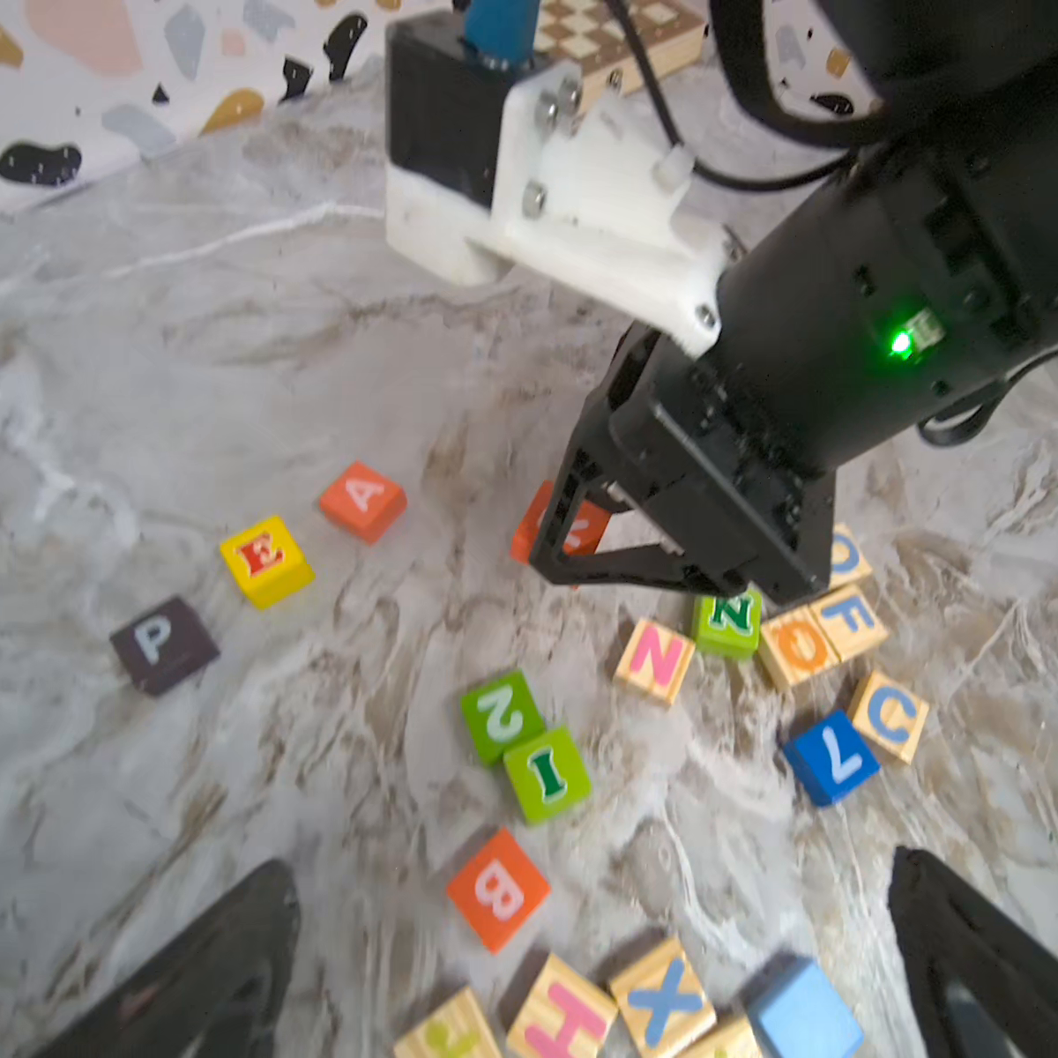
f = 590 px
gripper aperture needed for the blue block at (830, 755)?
3.4 cm.
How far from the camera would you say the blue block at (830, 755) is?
26.3 cm.
